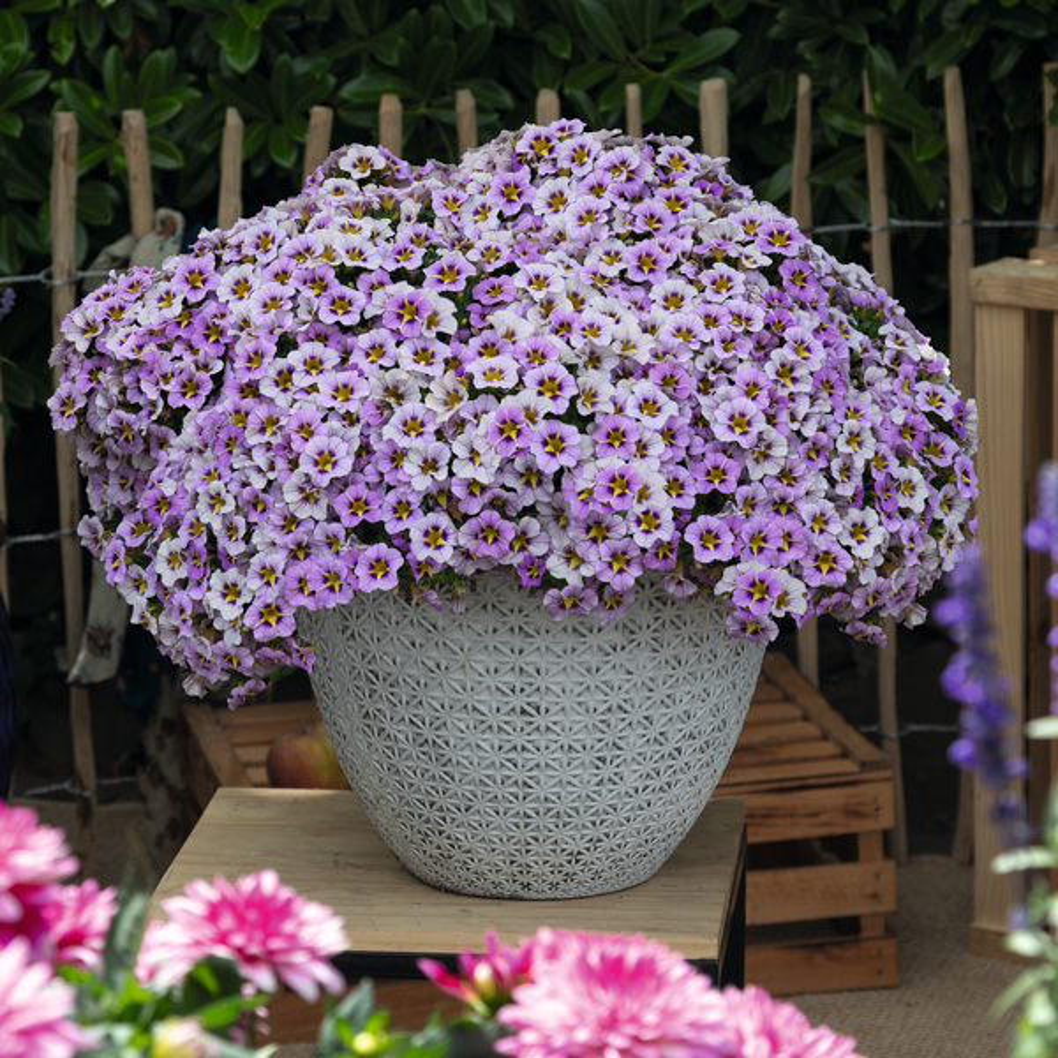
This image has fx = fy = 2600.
(1) Can I get the width of the white ceramic planter pot seen at [529, 734] (m)?
Solution: 0.32 m wide.
(2) I want the one farther from the camera, the calibrachoa plant seen at [510, 404] or the wooden slat seen at [67, 471].
Solution: the wooden slat
(3) How far is the white ceramic planter pot seen at [529, 734] from me, looking through this camera (m)?
Solution: It's 1.99 m away.
(4) What's your best estimate of how long the wooden crate seen at [783, 820] is (m)?
Solution: Looks like 0.73 m.
(5) What is the length of the vertical wooden stake seen at [886, 656] at its widest or tallest, whichever is longer (m)?
Solution: Around 0.87 m, longest side.
(6) I need the length of the calibrachoa plant seen at [510, 404]. (in m)
Solution: That's around 0.70 m.
